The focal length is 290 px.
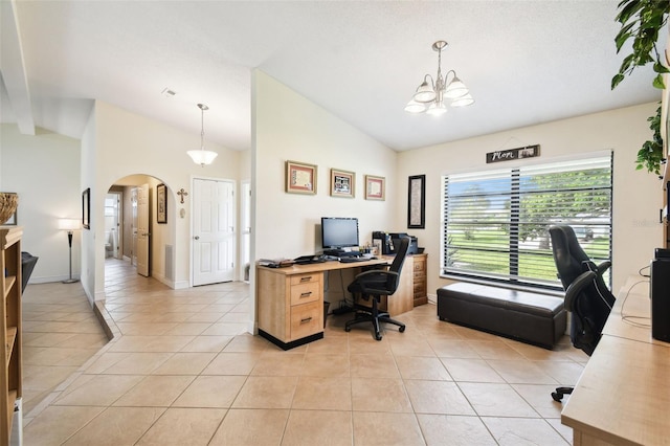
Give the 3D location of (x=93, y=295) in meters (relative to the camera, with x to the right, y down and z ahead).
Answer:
(-3.66, 1.10, 4.38)

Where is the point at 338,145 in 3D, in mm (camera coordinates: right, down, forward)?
(50, -1058, 3920)

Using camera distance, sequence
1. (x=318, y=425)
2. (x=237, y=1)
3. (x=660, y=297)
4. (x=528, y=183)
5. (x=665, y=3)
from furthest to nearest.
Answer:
(x=528, y=183), (x=237, y=1), (x=318, y=425), (x=660, y=297), (x=665, y=3)

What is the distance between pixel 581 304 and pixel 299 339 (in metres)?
2.23

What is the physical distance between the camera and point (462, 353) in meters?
2.69

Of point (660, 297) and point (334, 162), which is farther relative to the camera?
point (334, 162)

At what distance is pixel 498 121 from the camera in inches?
135

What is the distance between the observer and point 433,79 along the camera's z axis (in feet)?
9.21

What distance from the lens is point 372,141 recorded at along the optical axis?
4.39 meters

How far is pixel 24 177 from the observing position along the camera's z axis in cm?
548

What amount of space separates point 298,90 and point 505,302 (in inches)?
129

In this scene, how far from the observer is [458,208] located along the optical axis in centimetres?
418

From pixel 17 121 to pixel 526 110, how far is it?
7.88 meters

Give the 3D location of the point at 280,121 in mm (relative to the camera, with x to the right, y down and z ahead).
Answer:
(-618, -1137, 3250)

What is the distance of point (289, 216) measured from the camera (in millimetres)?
3393

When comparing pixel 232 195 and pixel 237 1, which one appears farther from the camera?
pixel 232 195

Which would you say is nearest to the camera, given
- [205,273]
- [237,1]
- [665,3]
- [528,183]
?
[665,3]

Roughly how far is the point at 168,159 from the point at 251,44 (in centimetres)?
315

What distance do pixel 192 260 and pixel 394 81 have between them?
444 cm

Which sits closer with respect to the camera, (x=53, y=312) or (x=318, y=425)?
(x=318, y=425)

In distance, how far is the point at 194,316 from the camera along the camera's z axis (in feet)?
12.0

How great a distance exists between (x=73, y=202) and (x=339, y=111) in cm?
601

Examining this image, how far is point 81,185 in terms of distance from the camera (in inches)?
235
